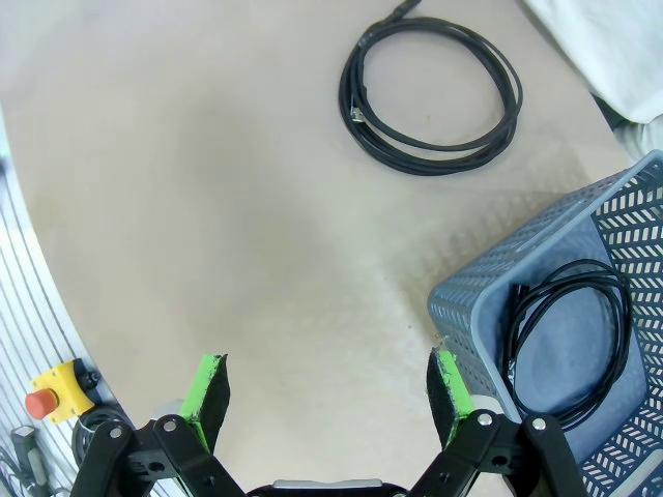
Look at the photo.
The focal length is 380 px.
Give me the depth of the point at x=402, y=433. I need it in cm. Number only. 31.2
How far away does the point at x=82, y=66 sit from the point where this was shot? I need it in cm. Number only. 30.8
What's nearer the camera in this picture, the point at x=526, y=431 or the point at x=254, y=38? point at x=526, y=431
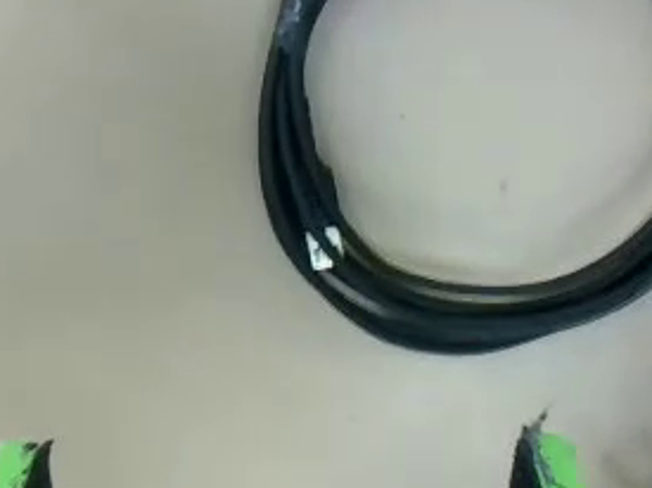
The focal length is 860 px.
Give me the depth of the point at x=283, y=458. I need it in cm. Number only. 30.6
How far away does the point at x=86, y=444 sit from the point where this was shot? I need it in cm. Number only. 30.4
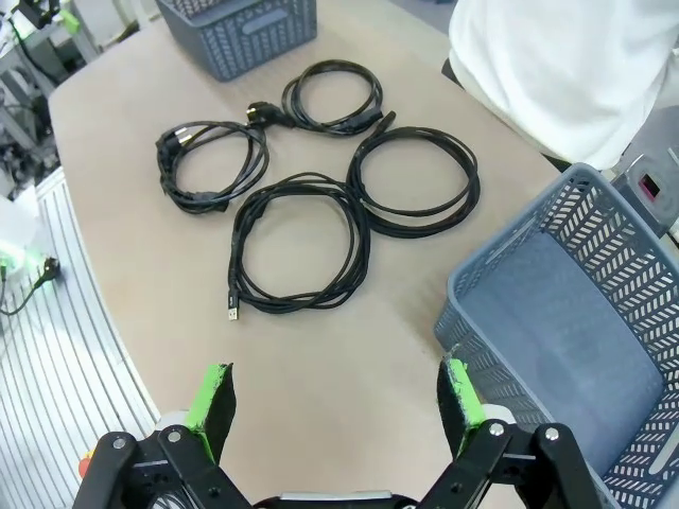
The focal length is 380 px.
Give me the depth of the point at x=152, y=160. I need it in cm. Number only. 51.5
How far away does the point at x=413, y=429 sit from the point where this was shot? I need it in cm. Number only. 36.1
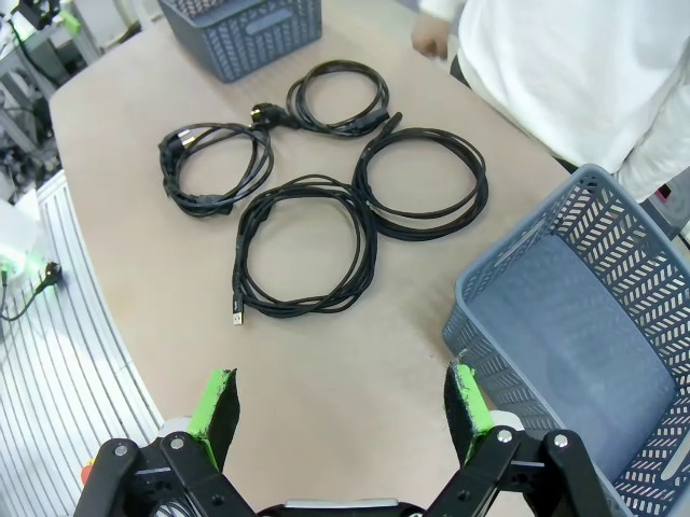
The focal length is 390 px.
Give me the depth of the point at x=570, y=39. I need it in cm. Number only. 35.4
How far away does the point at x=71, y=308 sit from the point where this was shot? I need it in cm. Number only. 58.7
